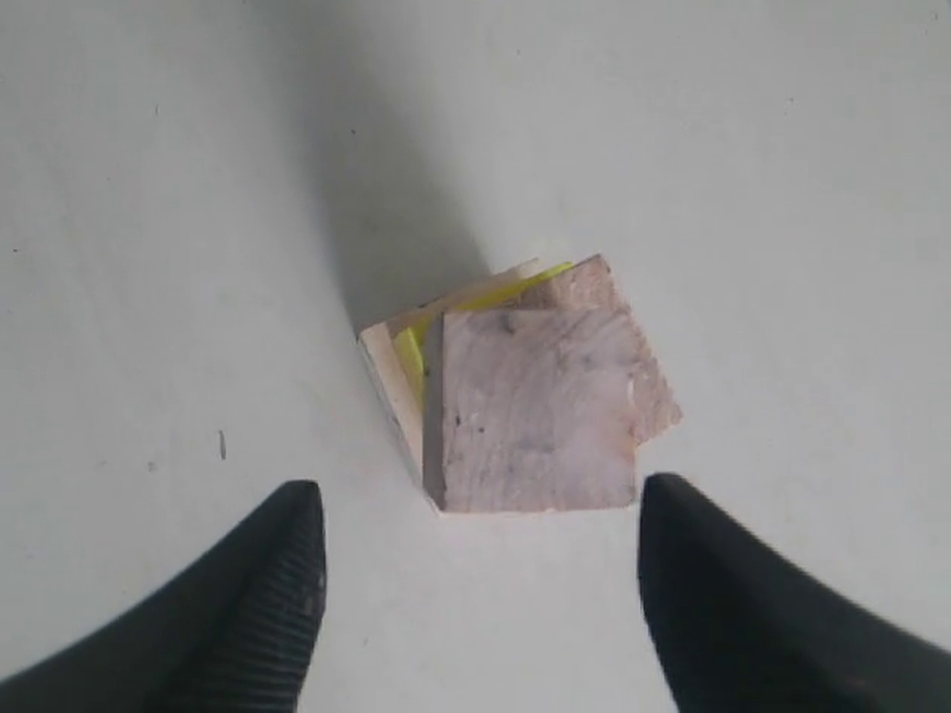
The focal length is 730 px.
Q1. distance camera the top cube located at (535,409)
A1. ~144 mm

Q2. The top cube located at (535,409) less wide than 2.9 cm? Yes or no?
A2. no

